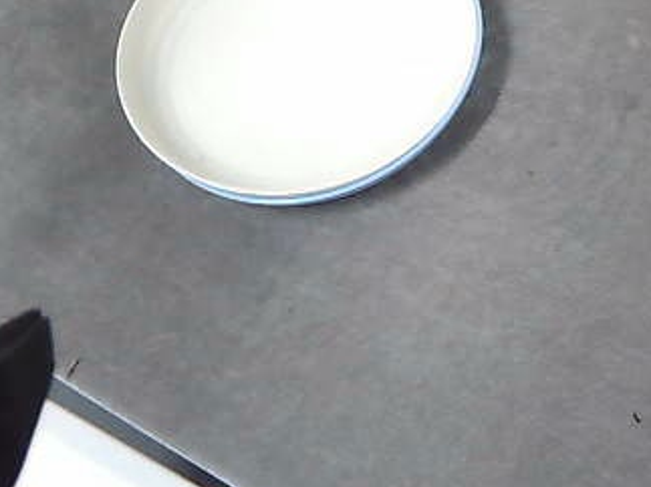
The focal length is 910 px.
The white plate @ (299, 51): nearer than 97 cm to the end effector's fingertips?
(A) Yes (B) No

(A) Yes

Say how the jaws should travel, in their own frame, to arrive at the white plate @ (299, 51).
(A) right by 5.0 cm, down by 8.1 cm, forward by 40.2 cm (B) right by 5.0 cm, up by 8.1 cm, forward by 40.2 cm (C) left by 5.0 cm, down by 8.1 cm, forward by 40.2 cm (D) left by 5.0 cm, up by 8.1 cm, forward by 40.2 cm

(C) left by 5.0 cm, down by 8.1 cm, forward by 40.2 cm

